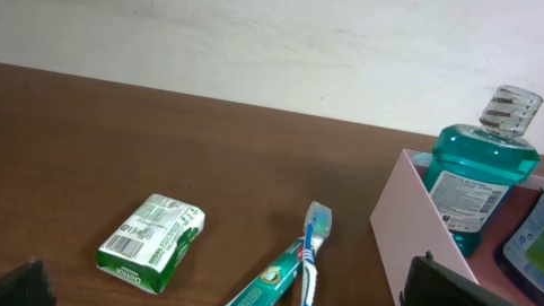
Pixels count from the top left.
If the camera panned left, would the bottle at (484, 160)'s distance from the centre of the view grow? yes
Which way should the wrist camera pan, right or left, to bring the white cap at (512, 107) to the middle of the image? right
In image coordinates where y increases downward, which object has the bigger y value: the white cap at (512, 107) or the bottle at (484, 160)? the bottle
